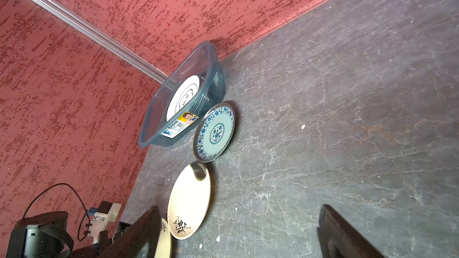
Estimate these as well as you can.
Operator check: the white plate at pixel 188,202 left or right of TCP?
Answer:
Left
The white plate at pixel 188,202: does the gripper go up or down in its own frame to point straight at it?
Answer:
Down
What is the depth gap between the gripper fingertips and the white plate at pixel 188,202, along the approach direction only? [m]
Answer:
About 0.229 meters
